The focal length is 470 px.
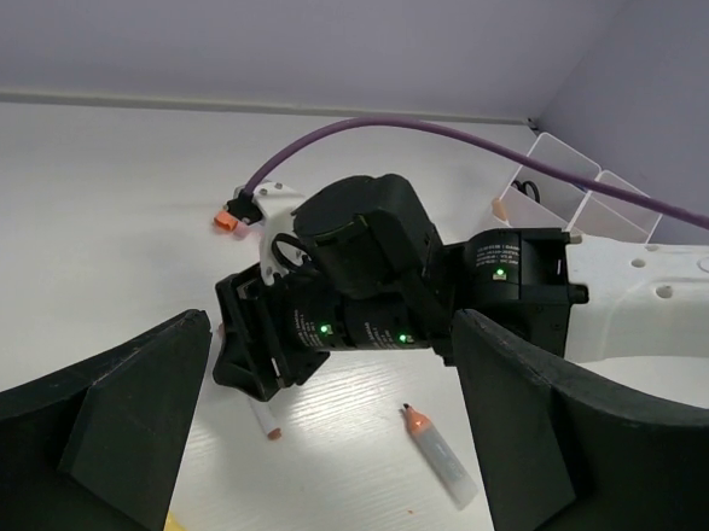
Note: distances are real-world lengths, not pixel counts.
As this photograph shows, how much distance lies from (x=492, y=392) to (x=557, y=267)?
0.18m

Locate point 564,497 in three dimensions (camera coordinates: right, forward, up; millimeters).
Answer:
(33, 73, -36)

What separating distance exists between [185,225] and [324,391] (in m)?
0.24

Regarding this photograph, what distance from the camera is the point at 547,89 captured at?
3.118ft

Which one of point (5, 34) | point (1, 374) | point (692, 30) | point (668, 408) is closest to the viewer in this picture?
point (668, 408)

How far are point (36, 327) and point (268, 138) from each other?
0.38 meters

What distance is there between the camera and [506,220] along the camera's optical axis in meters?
0.60

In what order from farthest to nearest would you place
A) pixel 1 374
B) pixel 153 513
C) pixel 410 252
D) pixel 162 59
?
pixel 162 59, pixel 1 374, pixel 410 252, pixel 153 513

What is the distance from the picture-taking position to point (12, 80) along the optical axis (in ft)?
1.84

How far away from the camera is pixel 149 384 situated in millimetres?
105

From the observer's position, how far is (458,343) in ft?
0.47

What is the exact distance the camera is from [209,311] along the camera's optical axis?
462 mm

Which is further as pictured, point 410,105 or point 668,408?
point 410,105

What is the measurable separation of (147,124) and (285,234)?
37.3 cm

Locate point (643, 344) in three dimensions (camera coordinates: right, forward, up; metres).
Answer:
(0.159, 0.260, -0.044)

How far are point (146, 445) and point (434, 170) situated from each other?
0.69m

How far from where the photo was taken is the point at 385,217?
24.2 centimetres

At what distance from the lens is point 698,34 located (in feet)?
2.42

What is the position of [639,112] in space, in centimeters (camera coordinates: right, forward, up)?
(50.1, 83.0, 26.8)

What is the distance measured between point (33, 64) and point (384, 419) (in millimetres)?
578

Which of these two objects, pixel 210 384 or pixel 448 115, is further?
pixel 448 115

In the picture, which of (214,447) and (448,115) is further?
(448,115)

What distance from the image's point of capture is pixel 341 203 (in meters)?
0.26
